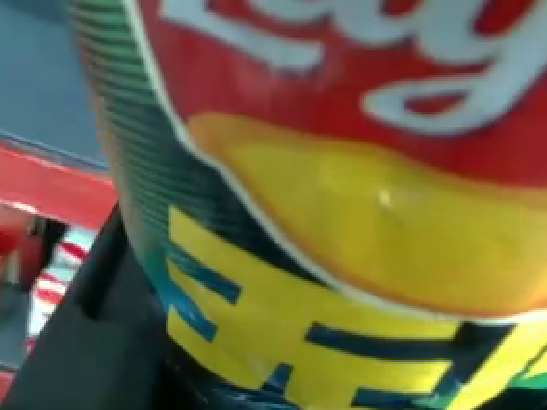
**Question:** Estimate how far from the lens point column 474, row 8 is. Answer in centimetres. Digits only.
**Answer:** 4

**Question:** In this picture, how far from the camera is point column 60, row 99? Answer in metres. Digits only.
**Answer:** 0.46

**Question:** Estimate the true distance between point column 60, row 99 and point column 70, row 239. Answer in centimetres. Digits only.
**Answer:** 27

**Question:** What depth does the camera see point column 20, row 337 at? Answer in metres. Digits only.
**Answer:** 0.75

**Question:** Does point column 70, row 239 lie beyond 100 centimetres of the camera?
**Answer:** No.

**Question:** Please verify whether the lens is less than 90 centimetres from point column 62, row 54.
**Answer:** Yes.

